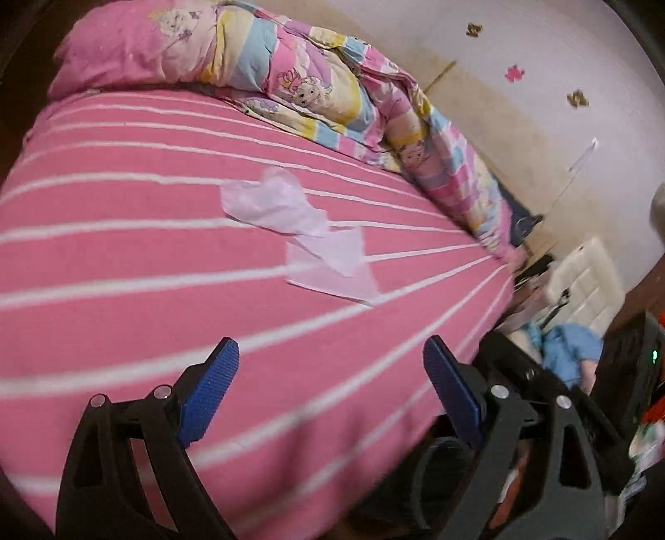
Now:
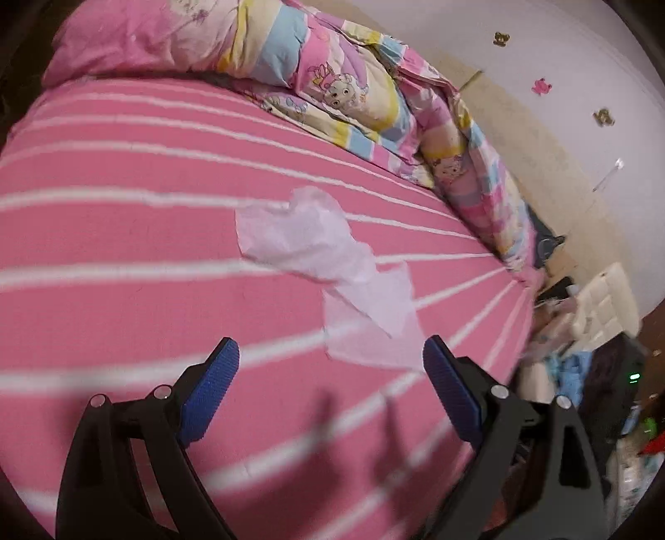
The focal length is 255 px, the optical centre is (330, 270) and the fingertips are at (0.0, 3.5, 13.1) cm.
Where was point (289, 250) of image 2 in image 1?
[258, 210]
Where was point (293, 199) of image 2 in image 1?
[263, 177]
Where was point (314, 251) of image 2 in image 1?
[277, 211]
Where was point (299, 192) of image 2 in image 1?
[267, 172]
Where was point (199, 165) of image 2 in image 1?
[192, 156]
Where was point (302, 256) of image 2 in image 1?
[268, 214]
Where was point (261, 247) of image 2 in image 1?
[237, 208]
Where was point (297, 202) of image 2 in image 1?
[265, 179]
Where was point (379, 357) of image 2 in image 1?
[331, 288]
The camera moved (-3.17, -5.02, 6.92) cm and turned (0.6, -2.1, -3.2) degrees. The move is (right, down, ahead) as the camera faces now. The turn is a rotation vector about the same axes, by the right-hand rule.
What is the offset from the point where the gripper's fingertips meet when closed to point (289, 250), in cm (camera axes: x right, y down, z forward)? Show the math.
Same point in image 1: (258, 210)
Lens distortion: too large to triangulate
Depth by eye ≈ 20.1 cm
Right of the camera = (x - centre x) * depth / focal length = (289 - 330) * 20.1 / 255 = -3.2 cm
Down from the camera = (y - centre y) * depth / focal length = (250 - 270) * 20.1 / 255 = -1.6 cm
From the fingertips = (right, down, depth) - fingertips = (-3.2, -1.6, 20.1) - (0.0, 3.5, 13.1) = (-3.2, -5.1, 7.0) cm
Between the fingers? no
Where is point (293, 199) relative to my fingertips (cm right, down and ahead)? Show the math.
Same point in image 1: (263, 177)
Lens distortion: too large to triangulate
Depth by eye ≈ 22.6 cm
Right of the camera ≈ -3.4 cm
Down from the camera ≈ -6.5 cm
From the fingertips = (right, down, depth) - fingertips = (-3.4, -6.5, 22.6) - (0.0, 3.5, 13.1) = (-3.4, -10.0, 9.5) cm
Between the fingers? no
